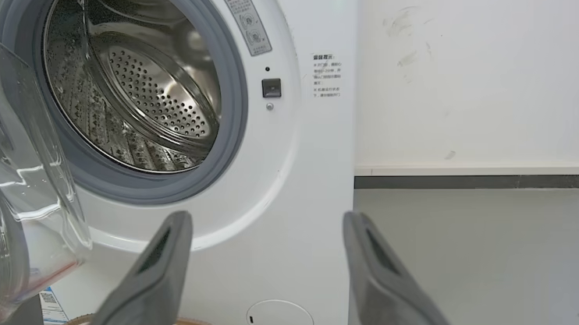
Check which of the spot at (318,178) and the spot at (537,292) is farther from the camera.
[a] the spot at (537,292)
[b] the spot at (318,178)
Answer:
[a] the spot at (537,292)
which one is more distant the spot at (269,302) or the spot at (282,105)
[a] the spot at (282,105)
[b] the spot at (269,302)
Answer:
[b] the spot at (269,302)
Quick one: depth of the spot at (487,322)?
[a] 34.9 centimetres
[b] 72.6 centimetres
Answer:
[b] 72.6 centimetres
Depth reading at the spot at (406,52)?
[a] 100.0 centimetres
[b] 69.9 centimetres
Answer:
[a] 100.0 centimetres
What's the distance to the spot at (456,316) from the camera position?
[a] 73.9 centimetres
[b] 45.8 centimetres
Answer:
[a] 73.9 centimetres
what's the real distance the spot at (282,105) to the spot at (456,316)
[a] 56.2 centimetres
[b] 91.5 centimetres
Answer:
[a] 56.2 centimetres
